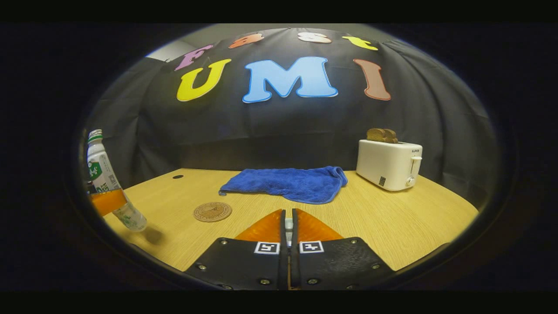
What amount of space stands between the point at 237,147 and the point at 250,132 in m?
0.100

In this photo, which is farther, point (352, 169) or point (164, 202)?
point (352, 169)

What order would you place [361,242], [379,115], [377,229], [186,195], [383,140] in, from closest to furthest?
[361,242] → [377,229] → [383,140] → [186,195] → [379,115]

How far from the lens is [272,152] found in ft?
1.973

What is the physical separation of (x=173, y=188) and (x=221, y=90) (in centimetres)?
52.7

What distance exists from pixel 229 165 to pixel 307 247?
66.1cm

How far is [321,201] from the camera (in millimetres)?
322

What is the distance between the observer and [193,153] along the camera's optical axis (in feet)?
2.310

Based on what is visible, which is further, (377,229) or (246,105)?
(246,105)

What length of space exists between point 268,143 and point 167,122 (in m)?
0.691

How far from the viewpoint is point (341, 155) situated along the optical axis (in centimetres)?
54.2

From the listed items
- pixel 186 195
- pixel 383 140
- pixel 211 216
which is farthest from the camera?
pixel 186 195

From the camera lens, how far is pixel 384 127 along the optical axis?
1.499 ft

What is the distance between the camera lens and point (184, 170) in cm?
73.2

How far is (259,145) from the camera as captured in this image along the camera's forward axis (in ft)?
1.973

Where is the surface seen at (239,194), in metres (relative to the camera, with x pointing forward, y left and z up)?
(0.399, 0.104, -0.077)

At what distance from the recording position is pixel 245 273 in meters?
0.049

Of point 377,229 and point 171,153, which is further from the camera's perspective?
point 171,153

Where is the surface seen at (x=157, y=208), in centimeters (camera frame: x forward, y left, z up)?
(28.5, 33.5, -12.1)

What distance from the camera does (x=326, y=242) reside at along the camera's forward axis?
0.072 m

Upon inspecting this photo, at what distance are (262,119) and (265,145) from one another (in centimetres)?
12.4

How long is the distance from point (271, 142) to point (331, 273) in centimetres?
57.1

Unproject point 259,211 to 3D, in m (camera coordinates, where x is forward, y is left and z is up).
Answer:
(0.301, 0.035, -0.101)
